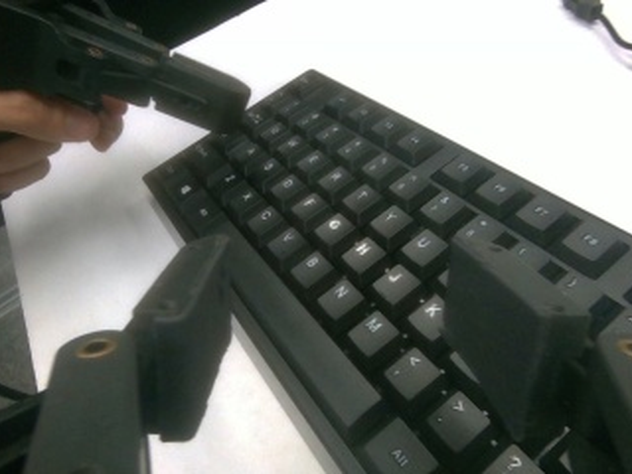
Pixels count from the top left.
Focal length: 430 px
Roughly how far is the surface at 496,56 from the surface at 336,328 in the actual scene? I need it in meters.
0.219 meters

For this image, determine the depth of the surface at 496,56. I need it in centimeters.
It's roughly 27.6 centimeters from the lens.

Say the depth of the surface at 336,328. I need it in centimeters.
15.6 centimeters, roughly.

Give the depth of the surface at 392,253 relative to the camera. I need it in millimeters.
Maybe 173 millimeters.

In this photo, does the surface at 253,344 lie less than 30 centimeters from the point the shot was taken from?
yes

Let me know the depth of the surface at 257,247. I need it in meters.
That's 0.194 meters.

